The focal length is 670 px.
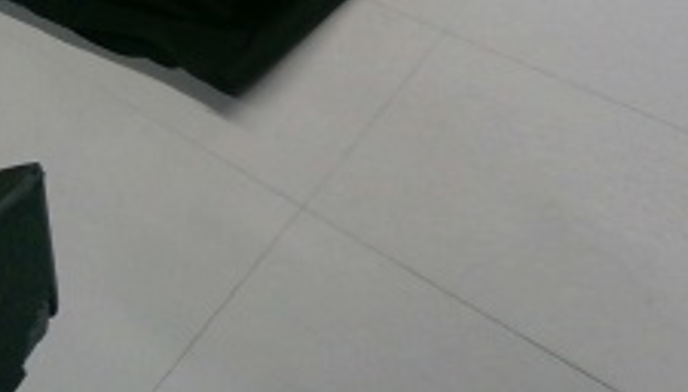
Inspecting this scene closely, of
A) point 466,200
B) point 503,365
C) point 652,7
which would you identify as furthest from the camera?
point 652,7

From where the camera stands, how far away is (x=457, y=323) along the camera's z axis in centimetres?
19.4

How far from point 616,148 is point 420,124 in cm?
6.5

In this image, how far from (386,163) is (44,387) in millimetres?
123

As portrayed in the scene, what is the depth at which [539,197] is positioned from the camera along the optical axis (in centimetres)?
21.5

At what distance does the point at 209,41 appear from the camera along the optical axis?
0.804 ft

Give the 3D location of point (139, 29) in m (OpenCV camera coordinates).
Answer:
(-0.080, -0.065, 0.250)

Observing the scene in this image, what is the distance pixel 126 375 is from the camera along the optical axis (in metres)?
0.189

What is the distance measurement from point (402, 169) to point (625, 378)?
88 millimetres

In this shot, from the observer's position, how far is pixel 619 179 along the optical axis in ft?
0.713

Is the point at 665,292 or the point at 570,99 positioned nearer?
the point at 665,292

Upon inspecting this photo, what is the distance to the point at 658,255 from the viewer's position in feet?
0.666

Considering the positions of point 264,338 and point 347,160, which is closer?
point 264,338

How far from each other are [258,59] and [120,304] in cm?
9.7

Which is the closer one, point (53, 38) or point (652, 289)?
point (652, 289)

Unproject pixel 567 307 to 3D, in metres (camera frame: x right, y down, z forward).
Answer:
(0.063, 0.031, 0.196)

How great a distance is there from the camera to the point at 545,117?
231 mm

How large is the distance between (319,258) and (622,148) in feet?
0.350

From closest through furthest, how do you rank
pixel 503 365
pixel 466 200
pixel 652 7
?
1. pixel 503 365
2. pixel 466 200
3. pixel 652 7

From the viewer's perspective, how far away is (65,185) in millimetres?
223

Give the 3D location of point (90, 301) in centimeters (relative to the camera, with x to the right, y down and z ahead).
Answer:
(-7.7, 3.2, 20.1)

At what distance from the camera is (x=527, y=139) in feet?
0.743

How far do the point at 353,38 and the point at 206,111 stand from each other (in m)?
0.064
